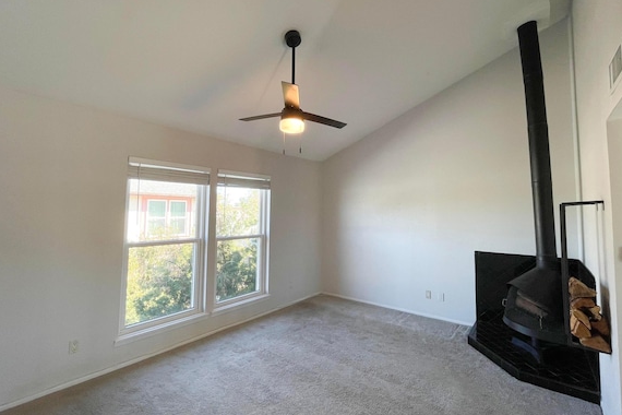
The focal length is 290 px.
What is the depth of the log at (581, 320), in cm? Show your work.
Endpoints: (570, 320), (589, 320)
Real size ~ 13.2 cm
Apparent size = 589 - 570 = 19 px
Depth = focal length * real size / apparent size = 290 * 13.2 / 19 = 201.5 cm
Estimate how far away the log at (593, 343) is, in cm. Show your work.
Endpoints: (579, 340), (611, 350)
Real size ~ 22.1 cm
Apparent size = sqrt((611 - 579)**2 + (350 - 340)**2) = 34 px
Depth = focal length * real size / apparent size = 290 * 22.1 / 34 = 188.5 cm
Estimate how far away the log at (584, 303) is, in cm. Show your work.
Endpoints: (569, 304), (595, 301)
Real size ~ 18.8 cm
Apparent size = sqrt((595 - 569)**2 + (304 - 301)**2) = 26 px
Depth = focal length * real size / apparent size = 290 * 18.8 / 26 = 209.7 cm
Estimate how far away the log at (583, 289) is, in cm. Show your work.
Endpoints: (568, 291), (595, 291)
Real size ~ 20.5 cm
Apparent size = 595 - 568 = 27 px
Depth = focal length * real size / apparent size = 290 * 20.5 / 27 = 220.2 cm
